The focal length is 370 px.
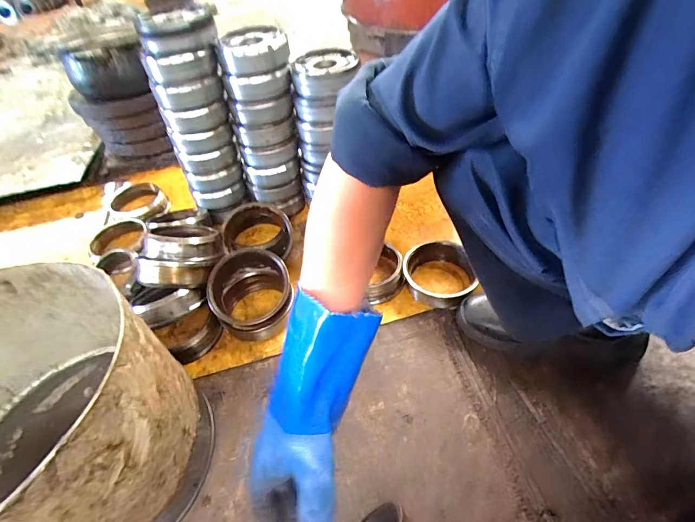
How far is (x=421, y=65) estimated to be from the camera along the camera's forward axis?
0.801 feet

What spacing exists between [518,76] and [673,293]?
0.148 metres

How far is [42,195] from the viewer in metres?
1.008

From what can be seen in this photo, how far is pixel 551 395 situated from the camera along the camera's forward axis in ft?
1.728

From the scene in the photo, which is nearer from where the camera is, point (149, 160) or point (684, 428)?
point (684, 428)

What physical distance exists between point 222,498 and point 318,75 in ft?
2.161

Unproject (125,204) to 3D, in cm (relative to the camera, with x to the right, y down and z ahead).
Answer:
(-54.0, -13.8, 89.6)

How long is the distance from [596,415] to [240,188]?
752 mm

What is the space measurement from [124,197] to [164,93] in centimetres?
35.3

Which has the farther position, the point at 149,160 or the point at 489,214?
the point at 149,160

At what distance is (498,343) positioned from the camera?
1.858 feet

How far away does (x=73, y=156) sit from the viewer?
1.049 meters

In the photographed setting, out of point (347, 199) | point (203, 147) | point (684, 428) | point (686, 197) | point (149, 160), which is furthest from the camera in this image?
point (149, 160)

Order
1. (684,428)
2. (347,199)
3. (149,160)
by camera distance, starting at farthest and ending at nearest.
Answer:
(149,160) → (684,428) → (347,199)

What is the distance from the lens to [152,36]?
62.1cm

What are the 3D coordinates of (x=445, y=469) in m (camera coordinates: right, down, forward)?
(0.126, 0.270, 0.476)

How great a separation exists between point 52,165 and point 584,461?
1.350 m

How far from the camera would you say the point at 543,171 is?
0.211 meters

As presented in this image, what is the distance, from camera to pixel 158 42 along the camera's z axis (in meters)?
0.611

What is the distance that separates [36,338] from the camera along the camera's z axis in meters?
0.470

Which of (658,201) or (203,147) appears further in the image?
(203,147)

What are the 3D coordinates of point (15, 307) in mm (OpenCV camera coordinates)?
(-391, 55, 434)

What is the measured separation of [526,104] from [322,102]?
49.6 centimetres
